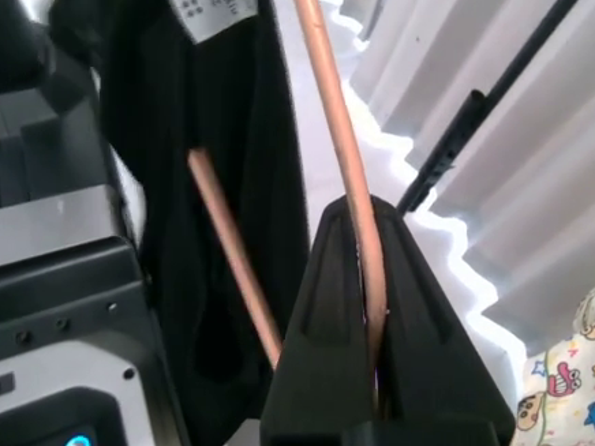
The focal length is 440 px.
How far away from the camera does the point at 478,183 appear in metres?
1.342

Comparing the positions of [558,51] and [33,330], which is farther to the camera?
[558,51]

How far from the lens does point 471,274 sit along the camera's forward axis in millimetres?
1366

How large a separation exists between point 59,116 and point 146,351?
0.227m

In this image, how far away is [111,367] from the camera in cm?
30.6

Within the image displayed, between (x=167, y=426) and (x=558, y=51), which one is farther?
(x=558, y=51)

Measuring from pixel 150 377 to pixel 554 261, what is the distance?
115.0 centimetres

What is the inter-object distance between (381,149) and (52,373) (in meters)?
1.433

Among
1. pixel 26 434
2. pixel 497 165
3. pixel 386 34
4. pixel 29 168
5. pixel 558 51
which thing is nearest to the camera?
pixel 26 434

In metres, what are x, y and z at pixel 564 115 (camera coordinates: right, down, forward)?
(0.678, -0.274, 1.072)

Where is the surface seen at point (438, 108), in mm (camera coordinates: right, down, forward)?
(492, -398, 1498)

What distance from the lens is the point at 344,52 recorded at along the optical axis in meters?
1.818

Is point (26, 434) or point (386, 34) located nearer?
point (26, 434)

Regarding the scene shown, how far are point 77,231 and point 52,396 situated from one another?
117 millimetres

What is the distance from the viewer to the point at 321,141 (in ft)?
5.087

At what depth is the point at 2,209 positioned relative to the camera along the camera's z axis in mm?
347

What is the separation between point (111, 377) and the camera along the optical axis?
11.93 inches

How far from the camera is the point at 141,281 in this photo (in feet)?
1.159

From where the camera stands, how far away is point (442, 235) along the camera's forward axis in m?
1.435

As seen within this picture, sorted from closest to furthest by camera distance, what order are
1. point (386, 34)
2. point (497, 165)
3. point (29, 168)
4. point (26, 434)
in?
1. point (26, 434)
2. point (29, 168)
3. point (497, 165)
4. point (386, 34)

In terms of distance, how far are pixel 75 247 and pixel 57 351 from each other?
0.075 meters

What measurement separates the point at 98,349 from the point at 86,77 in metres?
0.262

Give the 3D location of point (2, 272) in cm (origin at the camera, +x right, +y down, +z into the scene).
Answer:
(-21.1, 3.5, 32.4)
